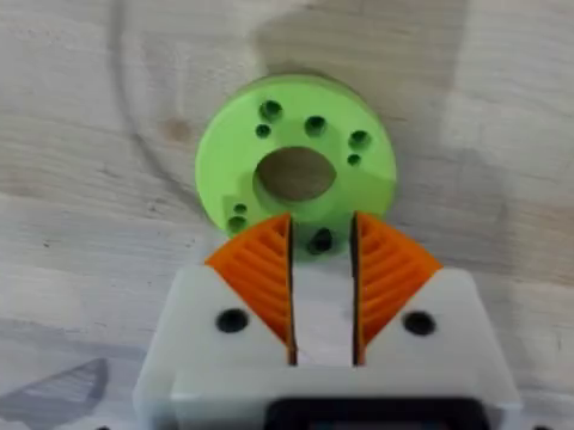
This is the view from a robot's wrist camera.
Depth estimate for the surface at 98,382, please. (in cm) About 30.6 centimetres
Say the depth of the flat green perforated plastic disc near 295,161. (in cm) About 20.9 centimetres
